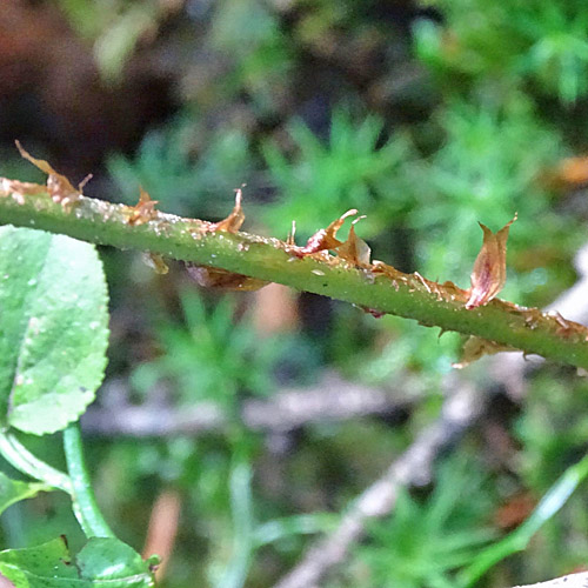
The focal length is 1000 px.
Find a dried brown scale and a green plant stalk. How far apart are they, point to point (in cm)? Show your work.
Dried brown scale: pixel (53, 180), depth ≈ 7.8 cm
Green plant stalk: pixel (82, 487), depth ≈ 9.1 cm
Gap in the image plane ≈ 2.7 cm
Depth gap = 9.1 - 7.8 = 1.3 cm
Straight-line distance = √(gap in the image plane² + depth gap²) = √(2.7² + 1.3²) = 3.0 cm
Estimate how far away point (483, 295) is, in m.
0.085
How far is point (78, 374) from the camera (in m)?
0.095
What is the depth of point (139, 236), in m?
0.080
